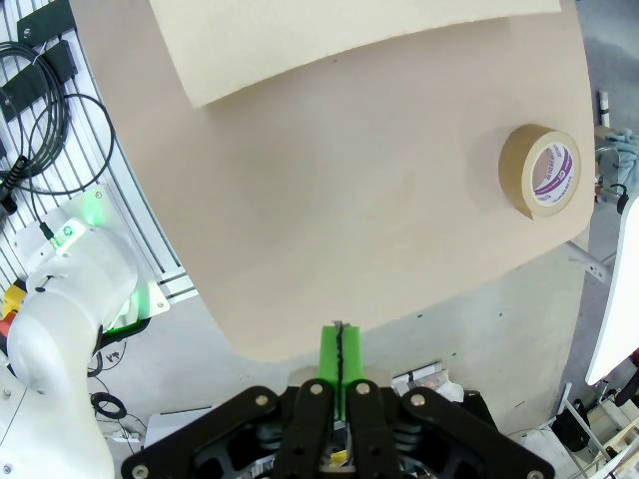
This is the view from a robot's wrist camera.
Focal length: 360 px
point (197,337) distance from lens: 165.0 cm
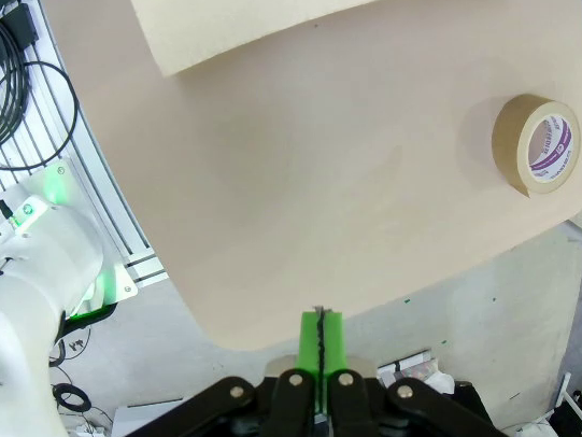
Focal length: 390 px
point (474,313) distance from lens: 184.4 cm
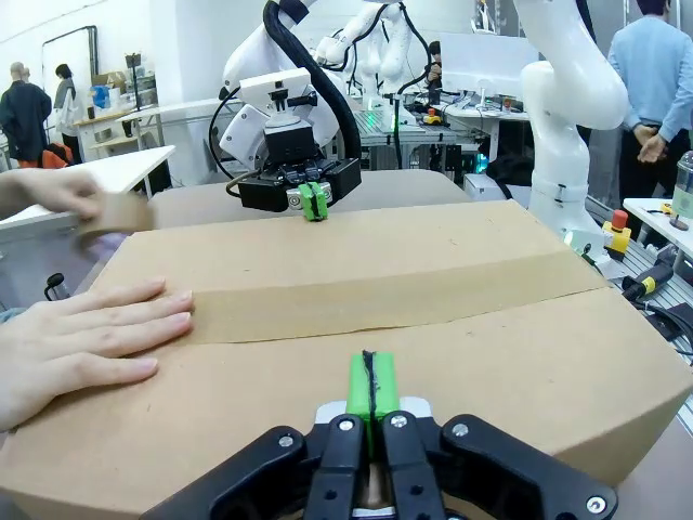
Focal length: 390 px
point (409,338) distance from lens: 19.3 cm
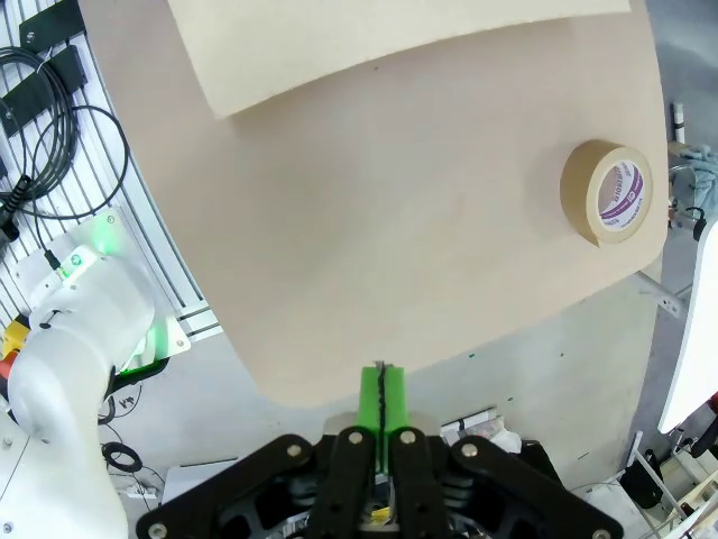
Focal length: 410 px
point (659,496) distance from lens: 225.9 cm
